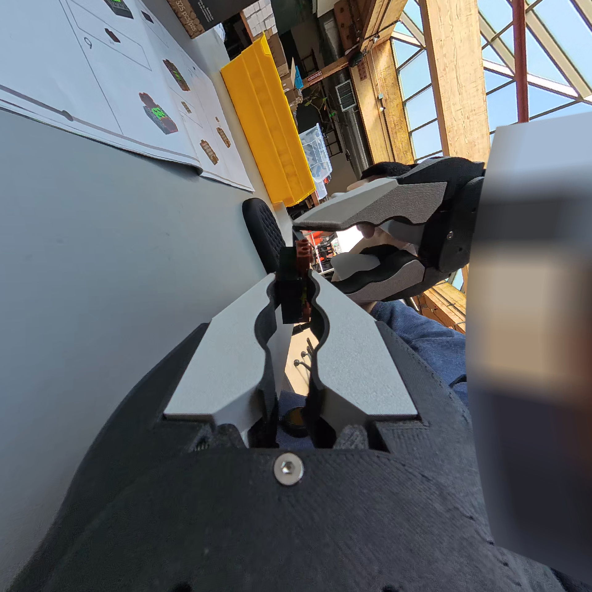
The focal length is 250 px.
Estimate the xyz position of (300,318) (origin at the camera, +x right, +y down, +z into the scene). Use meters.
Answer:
(0.002, 0.012, 0.141)

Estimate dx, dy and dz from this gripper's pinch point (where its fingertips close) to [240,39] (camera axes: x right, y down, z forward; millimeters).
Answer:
(-666, -3036, 2806)

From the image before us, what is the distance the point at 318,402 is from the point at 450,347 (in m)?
0.353

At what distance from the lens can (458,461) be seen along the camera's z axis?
5.5 centimetres

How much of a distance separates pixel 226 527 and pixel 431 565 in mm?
34

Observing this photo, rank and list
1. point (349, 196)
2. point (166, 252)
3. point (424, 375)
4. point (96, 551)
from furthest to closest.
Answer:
1. point (166, 252)
2. point (349, 196)
3. point (424, 375)
4. point (96, 551)

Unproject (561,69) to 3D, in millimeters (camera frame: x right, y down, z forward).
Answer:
(4733, -4025, 4420)

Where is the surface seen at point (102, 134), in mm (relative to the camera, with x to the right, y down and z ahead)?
(-114, -95, 146)

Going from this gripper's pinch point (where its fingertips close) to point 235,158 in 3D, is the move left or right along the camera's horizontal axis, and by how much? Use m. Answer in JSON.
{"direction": "left", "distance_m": 0.096}

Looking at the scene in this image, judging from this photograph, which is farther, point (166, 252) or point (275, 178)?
point (275, 178)

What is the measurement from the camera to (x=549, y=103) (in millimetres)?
4740

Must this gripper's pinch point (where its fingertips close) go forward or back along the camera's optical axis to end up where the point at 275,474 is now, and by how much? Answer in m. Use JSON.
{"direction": "back", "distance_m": 0.103}

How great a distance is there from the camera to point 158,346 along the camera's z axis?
0.138 meters

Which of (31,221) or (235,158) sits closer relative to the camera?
(31,221)

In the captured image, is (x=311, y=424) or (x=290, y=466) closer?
(x=290, y=466)

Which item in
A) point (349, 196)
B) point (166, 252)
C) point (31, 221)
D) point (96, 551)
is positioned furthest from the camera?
point (166, 252)

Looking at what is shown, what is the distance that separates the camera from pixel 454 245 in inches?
7.36

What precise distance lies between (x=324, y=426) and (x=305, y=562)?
0.656ft

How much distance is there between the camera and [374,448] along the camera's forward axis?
0.202 feet

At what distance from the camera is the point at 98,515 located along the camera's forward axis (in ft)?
0.145

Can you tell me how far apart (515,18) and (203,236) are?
5.475 m

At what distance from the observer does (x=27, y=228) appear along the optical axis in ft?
0.315

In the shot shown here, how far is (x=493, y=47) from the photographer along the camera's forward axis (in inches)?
190.46

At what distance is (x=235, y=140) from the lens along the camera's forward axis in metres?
0.434

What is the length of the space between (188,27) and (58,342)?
0.489 meters

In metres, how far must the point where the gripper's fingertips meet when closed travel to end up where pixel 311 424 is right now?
0.160
